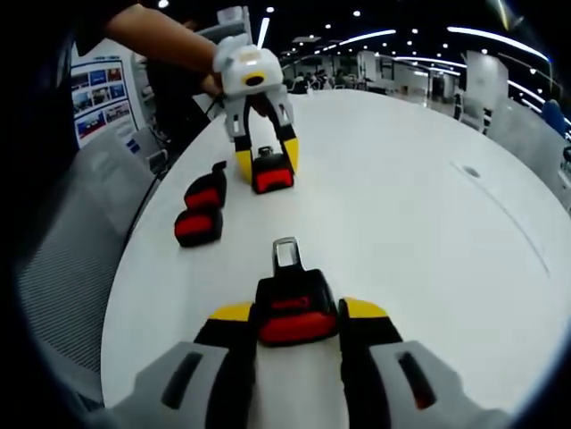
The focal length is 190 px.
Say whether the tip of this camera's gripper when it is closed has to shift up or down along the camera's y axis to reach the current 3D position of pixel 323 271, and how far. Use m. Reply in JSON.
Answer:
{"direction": "up", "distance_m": 0.020}

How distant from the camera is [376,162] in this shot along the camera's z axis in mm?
269

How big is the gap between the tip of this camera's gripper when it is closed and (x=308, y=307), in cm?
2.9

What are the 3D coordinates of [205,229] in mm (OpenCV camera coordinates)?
(-85, 9, 171)

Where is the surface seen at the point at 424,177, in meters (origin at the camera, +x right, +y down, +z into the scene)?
(0.197, -0.063, 0.227)

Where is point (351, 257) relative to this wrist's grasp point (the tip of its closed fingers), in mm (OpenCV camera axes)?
(46, -30, 26)

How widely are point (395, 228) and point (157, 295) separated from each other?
9.73 inches

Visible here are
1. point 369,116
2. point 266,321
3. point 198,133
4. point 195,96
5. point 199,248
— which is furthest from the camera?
point 198,133

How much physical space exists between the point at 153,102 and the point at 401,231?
2.716 m

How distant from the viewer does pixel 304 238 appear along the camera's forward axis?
6.89 inches

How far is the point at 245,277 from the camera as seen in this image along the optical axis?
15.1cm

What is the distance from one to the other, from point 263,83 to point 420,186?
0.243 m

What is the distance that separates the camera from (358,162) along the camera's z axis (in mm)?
274

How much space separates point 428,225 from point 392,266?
2.89 inches

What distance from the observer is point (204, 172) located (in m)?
0.324

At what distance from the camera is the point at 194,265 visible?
16.5 centimetres

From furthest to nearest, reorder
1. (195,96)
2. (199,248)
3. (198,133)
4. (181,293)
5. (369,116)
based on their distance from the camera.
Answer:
(198,133) > (195,96) > (369,116) > (199,248) > (181,293)

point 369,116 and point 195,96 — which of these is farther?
point 195,96

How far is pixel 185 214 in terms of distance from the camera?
178 mm

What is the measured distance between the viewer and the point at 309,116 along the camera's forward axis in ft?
1.783

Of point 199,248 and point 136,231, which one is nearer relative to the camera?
point 199,248

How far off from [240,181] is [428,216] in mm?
257

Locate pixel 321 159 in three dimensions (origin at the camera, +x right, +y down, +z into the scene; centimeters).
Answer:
(4.7, -9.8, 29.3)

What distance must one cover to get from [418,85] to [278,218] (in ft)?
20.213

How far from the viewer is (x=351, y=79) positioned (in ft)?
12.989

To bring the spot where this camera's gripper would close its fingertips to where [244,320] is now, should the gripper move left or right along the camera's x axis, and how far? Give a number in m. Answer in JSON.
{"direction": "left", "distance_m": 0.027}

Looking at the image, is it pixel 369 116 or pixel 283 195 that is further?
pixel 369 116
